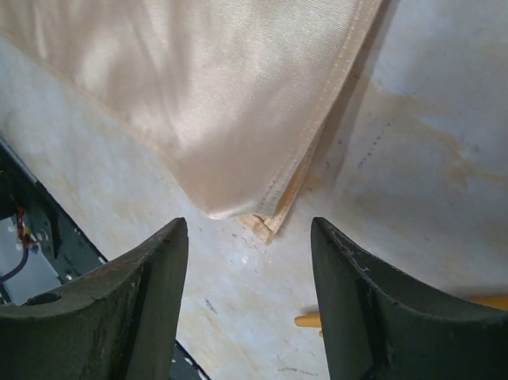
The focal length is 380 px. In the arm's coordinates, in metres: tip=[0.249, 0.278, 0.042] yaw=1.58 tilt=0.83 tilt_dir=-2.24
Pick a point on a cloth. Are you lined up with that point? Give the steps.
Cloth: at (206, 48)
Spot straight below the gripper: (289, 202)
Gap right in the image ≈ -0.047 m
Gap up in the image ≈ 0.063 m
Image right, in the arm's axes = (cos(yaw), sin(yaw)) = (cos(1.58), sin(1.58)) = (-0.009, 1.000)
Image up, in the arm's axes = (-sin(yaw), cos(yaw)) = (-1.000, -0.009)
Move = gap right · image right + gap up · image up = -0.047 · (-0.009, 1.000) + 0.063 · (-1.000, -0.009) = (-0.063, -0.048) m
New position = tip + move = (0.249, 0.278) + (-0.063, -0.048) = (0.186, 0.230) m
Distance to move = √((-0.063)² + (-0.048)²) = 0.079 m
Lined up (within 0.02 m)? 0.079 ≥ 0.02, so no
